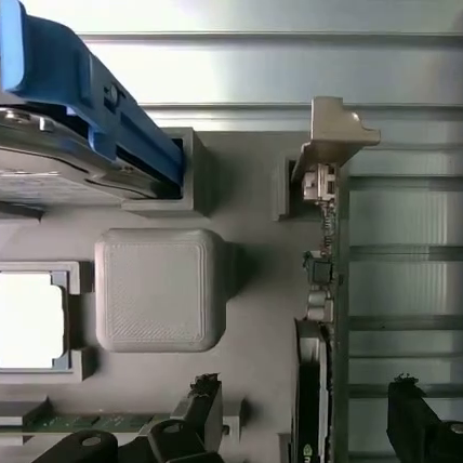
the grey parts holder at (163, 280) - width (millimetres): 30
the grey parts holder at (163, 280) camera depth (millimetres): 96
